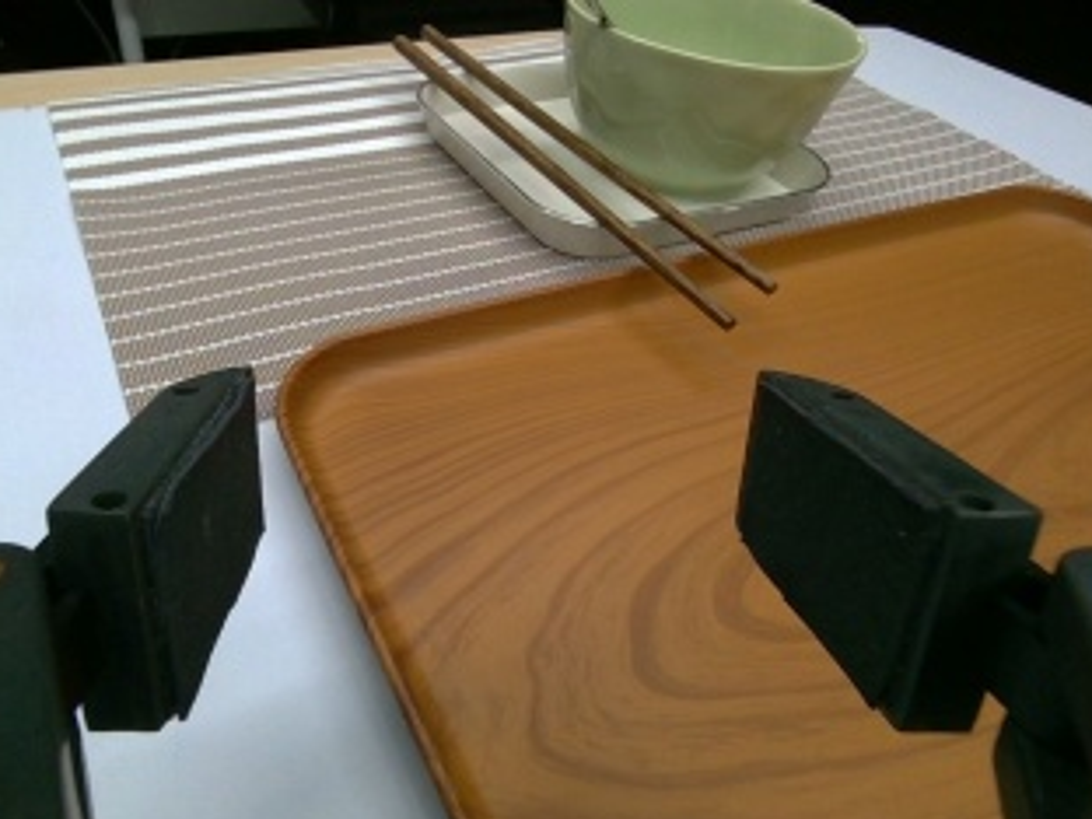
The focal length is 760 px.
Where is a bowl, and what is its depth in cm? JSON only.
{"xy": [705, 78], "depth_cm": 27.3}
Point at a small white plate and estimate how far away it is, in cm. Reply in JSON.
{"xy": [775, 197], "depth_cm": 30.4}
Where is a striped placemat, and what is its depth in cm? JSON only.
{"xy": [288, 225], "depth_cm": 28.8}
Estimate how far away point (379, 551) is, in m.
0.182
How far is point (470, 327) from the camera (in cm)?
24.0
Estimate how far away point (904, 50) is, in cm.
52.2
